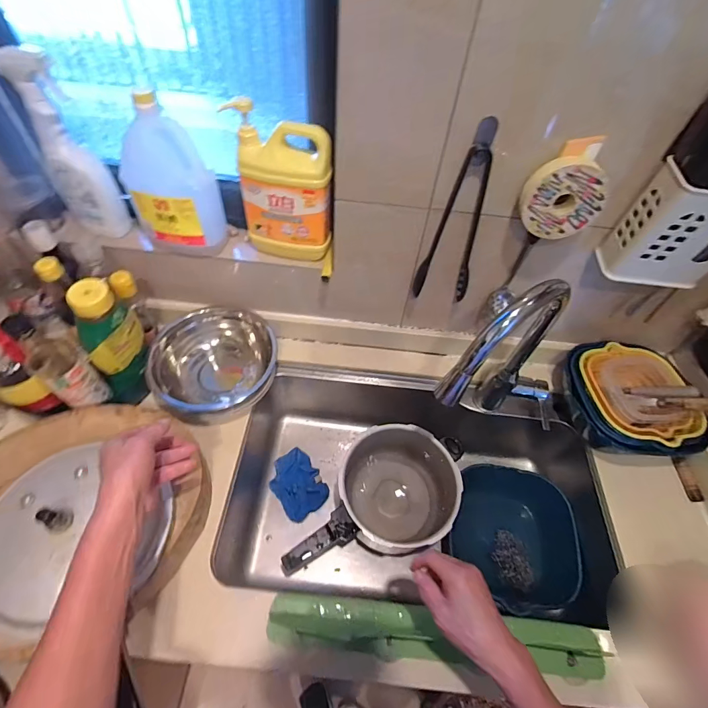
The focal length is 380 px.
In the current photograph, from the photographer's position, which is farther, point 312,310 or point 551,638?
point 312,310

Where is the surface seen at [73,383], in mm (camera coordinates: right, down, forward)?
(-430, 45, 585)

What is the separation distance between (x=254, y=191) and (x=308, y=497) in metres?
0.62

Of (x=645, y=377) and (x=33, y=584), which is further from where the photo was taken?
(x=645, y=377)

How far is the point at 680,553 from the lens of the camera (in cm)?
67.1

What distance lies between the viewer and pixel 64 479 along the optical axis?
526 millimetres

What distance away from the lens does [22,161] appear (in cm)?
69.0

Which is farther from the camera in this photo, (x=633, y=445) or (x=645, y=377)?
(x=645, y=377)

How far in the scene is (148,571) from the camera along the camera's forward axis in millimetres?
493

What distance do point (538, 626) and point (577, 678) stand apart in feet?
0.22

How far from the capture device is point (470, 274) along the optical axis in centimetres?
66.8

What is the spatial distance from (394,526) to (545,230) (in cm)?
62.7

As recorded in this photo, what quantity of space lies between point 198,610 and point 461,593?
385 mm

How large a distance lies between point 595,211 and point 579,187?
0.146 ft

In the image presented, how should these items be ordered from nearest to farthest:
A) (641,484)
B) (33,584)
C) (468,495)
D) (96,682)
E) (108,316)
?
(96,682) < (33,584) < (108,316) < (641,484) < (468,495)

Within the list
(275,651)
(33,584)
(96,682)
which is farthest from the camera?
(275,651)

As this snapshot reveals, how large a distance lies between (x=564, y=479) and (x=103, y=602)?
33.94 inches

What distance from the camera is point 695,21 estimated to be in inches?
18.94

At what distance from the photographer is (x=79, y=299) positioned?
0.54m

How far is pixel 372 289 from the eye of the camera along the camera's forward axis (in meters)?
0.74

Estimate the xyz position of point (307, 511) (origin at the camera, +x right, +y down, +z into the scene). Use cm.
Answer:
(-10.0, 33.9, 81.8)

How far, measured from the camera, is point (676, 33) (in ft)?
1.66

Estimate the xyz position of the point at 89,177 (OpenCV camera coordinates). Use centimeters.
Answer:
(-43.7, -29.2, 62.8)
